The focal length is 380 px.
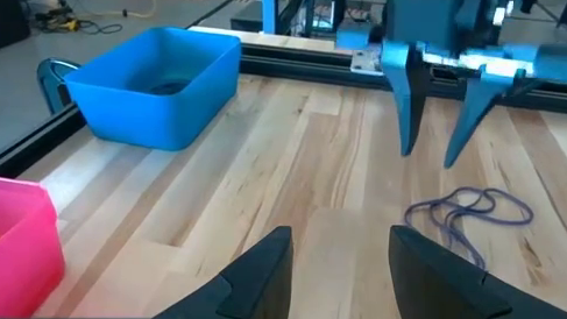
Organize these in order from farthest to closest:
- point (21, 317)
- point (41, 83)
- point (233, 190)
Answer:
1. point (41, 83)
2. point (233, 190)
3. point (21, 317)

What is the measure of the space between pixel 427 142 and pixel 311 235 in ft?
0.654

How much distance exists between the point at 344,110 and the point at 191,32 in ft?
0.743

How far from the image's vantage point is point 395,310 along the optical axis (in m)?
0.248

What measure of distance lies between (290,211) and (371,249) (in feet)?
0.258

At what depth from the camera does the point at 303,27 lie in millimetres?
2504

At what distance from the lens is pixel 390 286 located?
0.264 meters

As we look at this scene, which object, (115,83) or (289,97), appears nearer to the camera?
(115,83)

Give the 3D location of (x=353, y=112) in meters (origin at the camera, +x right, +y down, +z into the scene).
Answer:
(0.089, -0.060, 0.478)

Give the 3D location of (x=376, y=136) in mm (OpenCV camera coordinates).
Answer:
(108, -26, 431)

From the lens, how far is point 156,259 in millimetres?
287

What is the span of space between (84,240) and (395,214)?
0.839 feet

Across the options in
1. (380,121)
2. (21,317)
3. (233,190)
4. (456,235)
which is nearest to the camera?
(21,317)

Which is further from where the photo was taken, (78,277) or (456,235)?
(456,235)

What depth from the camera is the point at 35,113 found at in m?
2.224

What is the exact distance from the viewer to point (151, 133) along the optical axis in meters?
0.391

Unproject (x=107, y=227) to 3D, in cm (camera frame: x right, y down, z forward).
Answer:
(-14.2, 5.6, 31.3)

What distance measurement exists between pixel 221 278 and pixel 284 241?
23mm

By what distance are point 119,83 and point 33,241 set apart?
27.4 cm

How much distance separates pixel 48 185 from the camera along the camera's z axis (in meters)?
0.356

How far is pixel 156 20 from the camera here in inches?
141.69

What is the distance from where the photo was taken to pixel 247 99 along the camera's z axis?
501 millimetres

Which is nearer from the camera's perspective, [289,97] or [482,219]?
[482,219]
